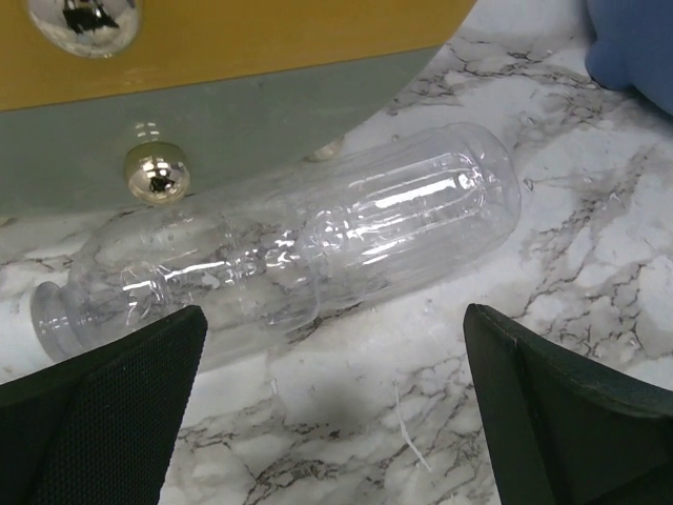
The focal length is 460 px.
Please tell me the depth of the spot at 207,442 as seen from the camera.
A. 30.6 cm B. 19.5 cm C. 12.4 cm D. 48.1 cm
B
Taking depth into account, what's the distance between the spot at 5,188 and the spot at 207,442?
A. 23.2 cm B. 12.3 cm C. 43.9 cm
B
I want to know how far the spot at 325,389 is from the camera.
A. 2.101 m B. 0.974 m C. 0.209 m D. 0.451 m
C
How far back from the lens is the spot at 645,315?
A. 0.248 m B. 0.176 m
A
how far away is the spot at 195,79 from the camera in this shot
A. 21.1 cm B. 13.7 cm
B
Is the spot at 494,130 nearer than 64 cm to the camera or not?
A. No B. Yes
B
